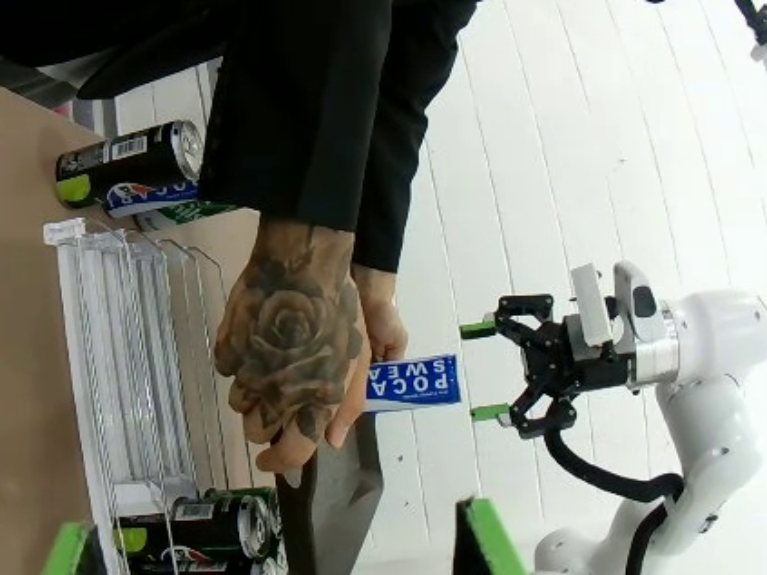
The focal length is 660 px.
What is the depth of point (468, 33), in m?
2.097
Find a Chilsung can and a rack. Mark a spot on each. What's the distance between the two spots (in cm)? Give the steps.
Chilsung can: at (222, 530), depth ≈ 53.1 cm
Rack: at (138, 294), depth ≈ 69.8 cm
Gap in the image plane ≈ 23.2 cm
Depth gap = 69.8 - 53.1 = 16.7 cm
Straight-line distance = sqrt(gap in the image plane^2 + depth gap^2) = sqrt(23.2^2 + 16.7^2) = 28.6 cm
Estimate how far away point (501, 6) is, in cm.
207.3
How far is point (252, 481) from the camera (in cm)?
97.8
